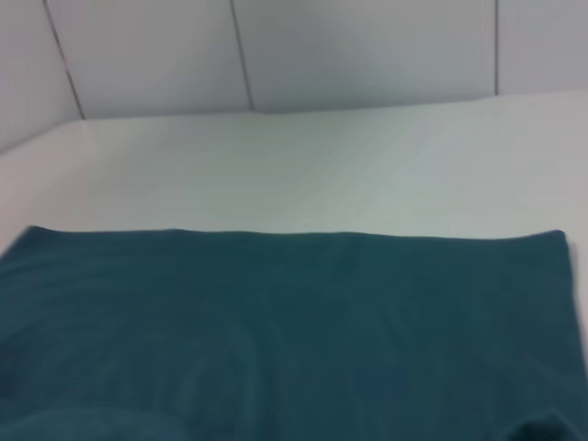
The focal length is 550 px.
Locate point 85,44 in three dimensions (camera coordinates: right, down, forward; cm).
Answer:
(-38.0, -31.8, 100.3)

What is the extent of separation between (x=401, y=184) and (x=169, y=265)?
0.25m

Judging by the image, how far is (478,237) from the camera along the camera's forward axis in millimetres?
462

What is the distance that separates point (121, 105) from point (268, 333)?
779mm

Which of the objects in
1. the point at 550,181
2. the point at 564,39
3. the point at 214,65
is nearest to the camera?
the point at 550,181

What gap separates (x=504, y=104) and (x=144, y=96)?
2.012 ft

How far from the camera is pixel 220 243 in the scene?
51.9 cm

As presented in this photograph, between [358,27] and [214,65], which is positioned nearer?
[358,27]

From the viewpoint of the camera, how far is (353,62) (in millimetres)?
841

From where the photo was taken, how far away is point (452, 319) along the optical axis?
0.37m

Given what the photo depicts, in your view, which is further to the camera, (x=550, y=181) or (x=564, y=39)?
(x=564, y=39)

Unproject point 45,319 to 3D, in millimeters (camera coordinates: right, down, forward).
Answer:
(-202, 77, 449)

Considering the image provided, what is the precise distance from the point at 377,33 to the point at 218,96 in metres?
0.29

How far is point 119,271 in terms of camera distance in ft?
1.65

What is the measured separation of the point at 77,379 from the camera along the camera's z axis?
37.3cm

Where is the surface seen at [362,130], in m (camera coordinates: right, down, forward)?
(0.088, -0.127, 0.769)

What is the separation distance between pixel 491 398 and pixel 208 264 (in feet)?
0.88

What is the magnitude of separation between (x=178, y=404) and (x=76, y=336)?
12.8 cm

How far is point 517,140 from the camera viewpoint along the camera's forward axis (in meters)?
0.65

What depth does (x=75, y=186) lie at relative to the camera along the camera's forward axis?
2.428 ft

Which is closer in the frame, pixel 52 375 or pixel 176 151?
pixel 52 375

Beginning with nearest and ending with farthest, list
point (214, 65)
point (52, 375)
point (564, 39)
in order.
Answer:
point (52, 375) → point (564, 39) → point (214, 65)

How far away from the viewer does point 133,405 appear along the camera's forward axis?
34.2 centimetres
